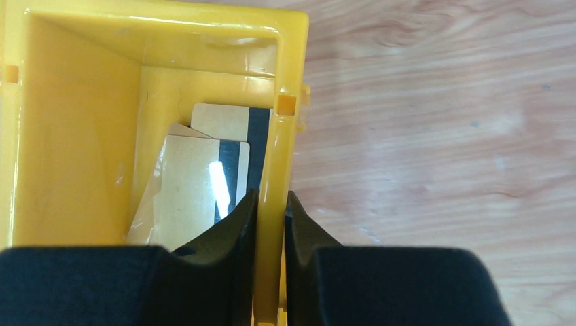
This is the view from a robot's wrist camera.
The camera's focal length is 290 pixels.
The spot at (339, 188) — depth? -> 18.7 cm
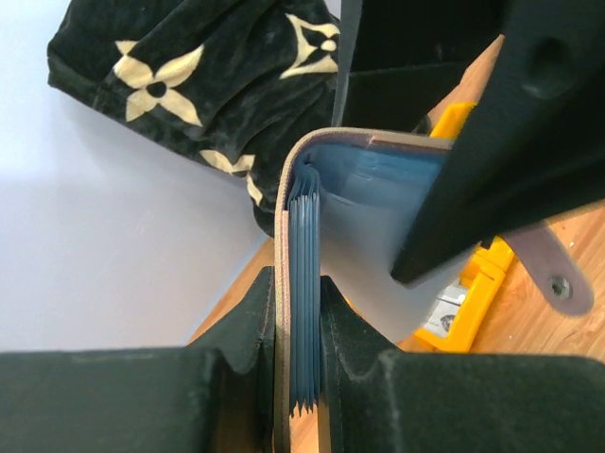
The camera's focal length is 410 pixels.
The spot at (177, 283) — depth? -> 84.1 cm
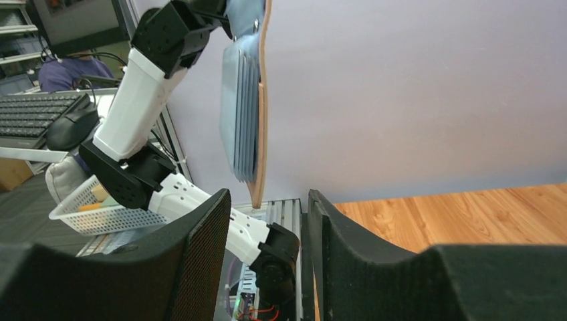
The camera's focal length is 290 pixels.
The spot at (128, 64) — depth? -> 34.9 cm
